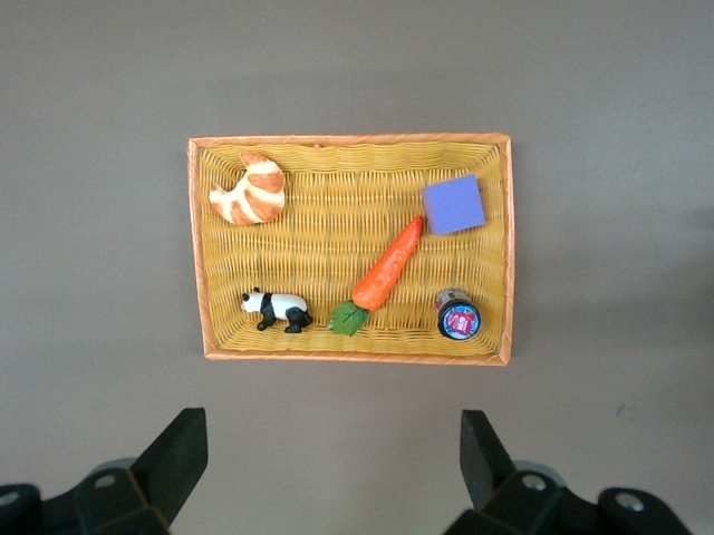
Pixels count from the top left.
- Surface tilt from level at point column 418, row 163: 61 deg
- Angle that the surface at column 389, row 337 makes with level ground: 65 deg
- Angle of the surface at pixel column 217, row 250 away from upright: 30 deg
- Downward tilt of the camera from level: 83 deg
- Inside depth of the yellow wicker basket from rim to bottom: 6.5 cm
